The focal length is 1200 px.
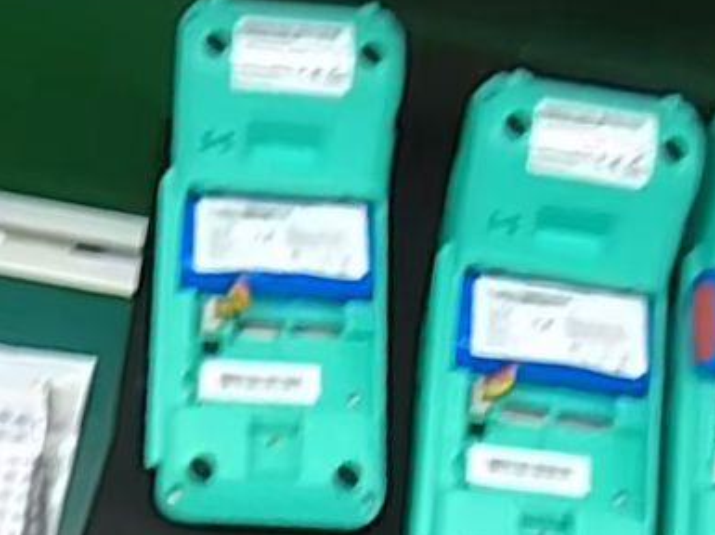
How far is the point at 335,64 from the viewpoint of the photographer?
1.318 ft

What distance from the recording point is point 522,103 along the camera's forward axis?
1.313ft

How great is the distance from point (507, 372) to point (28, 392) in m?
0.237

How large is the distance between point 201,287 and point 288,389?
4.5 cm

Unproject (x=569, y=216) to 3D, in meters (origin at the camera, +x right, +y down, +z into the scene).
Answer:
(0.070, -0.017, 0.408)

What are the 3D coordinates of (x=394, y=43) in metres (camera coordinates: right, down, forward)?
(0.012, -0.075, 0.407)

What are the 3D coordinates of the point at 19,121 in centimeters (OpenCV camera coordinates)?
(-39.2, -16.9, 137.1)

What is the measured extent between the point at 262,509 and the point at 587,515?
0.336 ft

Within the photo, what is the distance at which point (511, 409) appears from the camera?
417 mm

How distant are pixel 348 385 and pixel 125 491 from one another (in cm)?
8.2

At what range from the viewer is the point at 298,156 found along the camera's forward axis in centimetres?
41.3

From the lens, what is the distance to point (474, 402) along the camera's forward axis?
407mm

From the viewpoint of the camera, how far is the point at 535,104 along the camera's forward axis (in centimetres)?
40.0

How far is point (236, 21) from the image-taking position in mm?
399

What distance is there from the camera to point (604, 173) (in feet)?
1.318

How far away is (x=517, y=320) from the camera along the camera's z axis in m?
0.410

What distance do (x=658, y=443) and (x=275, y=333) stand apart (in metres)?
0.132
